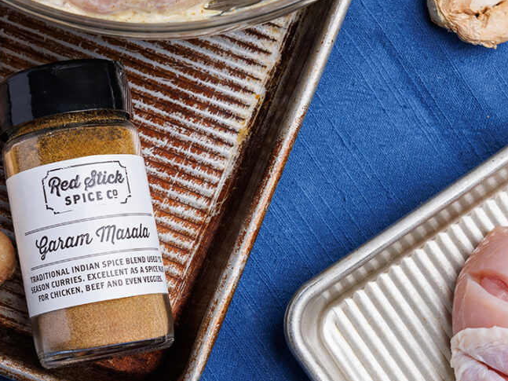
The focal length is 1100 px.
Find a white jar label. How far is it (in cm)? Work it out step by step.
Position in the image: (85, 231)
Edges: (64, 160), (106, 300)
Apparent size = sqrt((106 - 64)^2 + (300 - 160)^2) = 146 px
Actual size ≈ 5.2 cm
Distance = focal length * actual size / apparent size = 1100 * 5.2 / 146 = 39.2 cm
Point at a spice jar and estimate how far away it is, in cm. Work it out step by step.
Position in the image: (81, 212)
Edges: (56, 62), (109, 355)
Apparent size = sqrt((109 - 56)^2 + (355 - 62)^2) = 298 px
Actual size ≈ 10.6 cm
Distance = focal length * actual size / apparent size = 1100 * 10.6 / 298 = 39.1 cm
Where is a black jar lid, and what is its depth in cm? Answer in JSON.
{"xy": [60, 91], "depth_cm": 39.2}
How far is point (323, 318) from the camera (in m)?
0.47
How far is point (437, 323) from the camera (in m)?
0.46
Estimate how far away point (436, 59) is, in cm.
47.5
